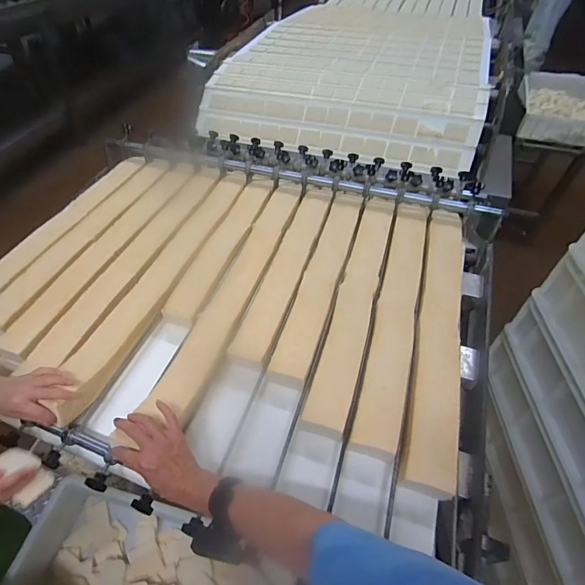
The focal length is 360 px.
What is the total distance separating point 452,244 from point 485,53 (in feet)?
4.88

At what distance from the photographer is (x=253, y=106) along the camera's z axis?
159.6 cm

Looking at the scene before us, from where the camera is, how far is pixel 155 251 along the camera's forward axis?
0.91 m

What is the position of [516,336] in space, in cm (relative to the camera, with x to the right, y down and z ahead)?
(58.9, 12.2, 99.8)

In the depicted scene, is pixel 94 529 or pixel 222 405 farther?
pixel 94 529

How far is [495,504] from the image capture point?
1000mm

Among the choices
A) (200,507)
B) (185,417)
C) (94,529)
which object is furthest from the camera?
(94,529)

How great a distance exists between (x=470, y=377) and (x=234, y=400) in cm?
49.0

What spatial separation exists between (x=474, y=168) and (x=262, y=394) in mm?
1273

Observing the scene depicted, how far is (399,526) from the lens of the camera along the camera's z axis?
1.834ft

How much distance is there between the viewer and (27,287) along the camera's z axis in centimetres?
82.0

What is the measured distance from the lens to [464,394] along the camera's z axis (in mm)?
786

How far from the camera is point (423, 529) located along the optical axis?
560 millimetres

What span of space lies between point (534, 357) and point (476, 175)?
2.785ft

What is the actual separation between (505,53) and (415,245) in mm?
1606

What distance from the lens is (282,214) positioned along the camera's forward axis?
101.5cm

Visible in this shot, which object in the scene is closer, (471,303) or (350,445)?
(350,445)

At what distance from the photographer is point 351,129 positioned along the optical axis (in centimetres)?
151.6

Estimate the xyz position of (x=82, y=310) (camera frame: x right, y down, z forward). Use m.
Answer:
(-0.482, 0.041, 0.790)

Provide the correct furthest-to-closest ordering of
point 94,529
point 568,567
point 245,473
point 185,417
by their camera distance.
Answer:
point 94,529 → point 568,567 → point 185,417 → point 245,473

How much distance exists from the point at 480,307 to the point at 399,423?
454 millimetres

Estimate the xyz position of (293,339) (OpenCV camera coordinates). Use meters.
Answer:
(-0.001, 0.100, 0.740)

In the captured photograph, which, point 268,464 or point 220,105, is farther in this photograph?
point 220,105
